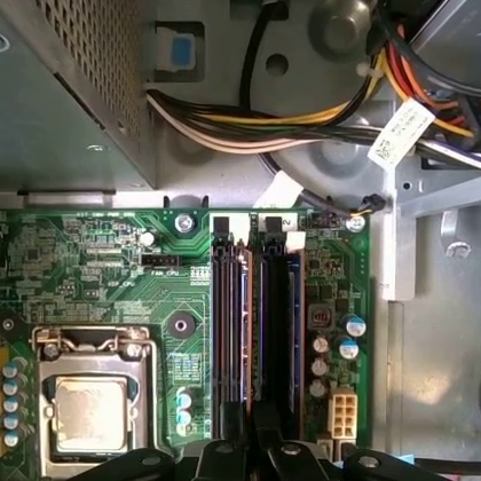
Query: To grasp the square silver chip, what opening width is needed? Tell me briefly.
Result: 31 mm wide.
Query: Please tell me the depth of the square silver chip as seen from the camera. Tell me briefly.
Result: Maybe 191 mm.
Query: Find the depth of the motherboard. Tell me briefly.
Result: 194 mm from the camera.
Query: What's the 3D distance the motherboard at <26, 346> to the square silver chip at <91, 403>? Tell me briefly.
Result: About 37 mm apart.
